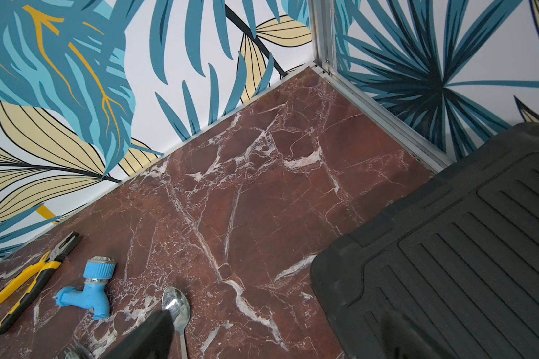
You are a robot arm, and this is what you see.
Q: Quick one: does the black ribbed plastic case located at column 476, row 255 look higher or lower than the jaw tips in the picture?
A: Higher
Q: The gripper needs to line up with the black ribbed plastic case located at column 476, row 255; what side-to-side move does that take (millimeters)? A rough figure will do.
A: Right by 164 mm
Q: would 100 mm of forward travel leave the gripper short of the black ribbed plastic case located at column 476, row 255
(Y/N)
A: N
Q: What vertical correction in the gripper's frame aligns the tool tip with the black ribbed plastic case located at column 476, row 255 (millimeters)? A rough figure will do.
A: Down by 35 mm
